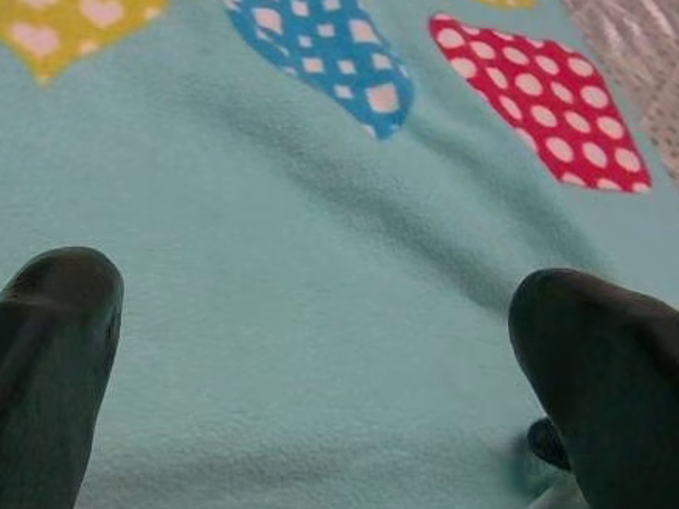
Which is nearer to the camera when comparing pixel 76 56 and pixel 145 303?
pixel 145 303

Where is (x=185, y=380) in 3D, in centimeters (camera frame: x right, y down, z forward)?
(-5.5, 4.6, 22.6)

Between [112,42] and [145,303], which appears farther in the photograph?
[112,42]

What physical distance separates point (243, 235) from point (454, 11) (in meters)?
0.290

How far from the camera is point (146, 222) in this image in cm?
25.4

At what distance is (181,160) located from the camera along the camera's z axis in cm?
27.9

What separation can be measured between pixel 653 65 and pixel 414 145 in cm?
33.0

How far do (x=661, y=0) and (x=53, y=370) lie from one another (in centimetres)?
74.8

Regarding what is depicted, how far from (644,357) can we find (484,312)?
0.741 ft

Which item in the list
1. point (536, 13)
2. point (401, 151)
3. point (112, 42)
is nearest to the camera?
point (112, 42)

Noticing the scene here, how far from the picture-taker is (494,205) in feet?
1.127

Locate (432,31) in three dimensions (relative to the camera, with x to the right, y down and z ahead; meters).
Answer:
(0.064, -0.152, 0.441)

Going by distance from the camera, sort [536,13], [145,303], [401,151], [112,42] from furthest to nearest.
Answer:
1. [536,13]
2. [401,151]
3. [112,42]
4. [145,303]

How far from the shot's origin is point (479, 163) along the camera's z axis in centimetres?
35.9

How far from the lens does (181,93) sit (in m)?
0.299

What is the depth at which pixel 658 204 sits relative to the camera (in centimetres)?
42.5

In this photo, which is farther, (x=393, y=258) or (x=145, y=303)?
(x=393, y=258)

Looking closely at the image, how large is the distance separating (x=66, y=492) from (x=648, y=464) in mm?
69

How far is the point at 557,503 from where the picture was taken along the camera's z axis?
270mm

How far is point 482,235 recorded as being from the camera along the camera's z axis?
0.323m

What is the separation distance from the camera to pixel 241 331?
0.805ft

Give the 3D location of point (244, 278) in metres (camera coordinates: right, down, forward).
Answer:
(-0.039, 0.010, 0.259)

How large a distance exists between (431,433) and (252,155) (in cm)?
14.6
